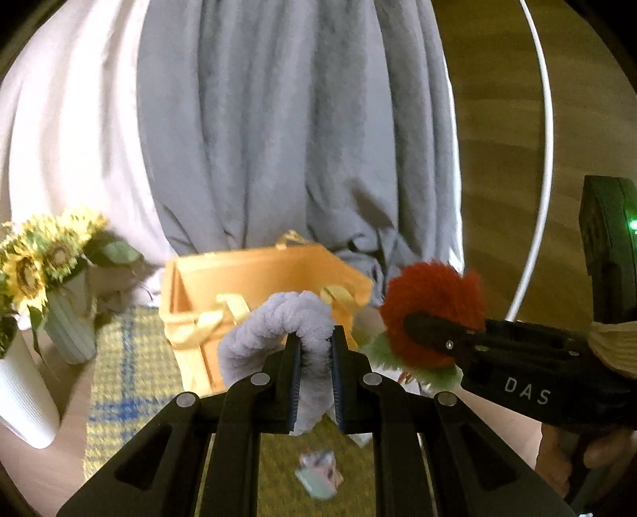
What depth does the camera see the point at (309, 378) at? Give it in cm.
~10.9 cm.
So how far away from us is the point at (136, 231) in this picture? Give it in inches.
~16.1 in.
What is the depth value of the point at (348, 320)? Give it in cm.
~36.0 cm.
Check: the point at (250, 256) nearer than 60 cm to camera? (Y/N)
Y.
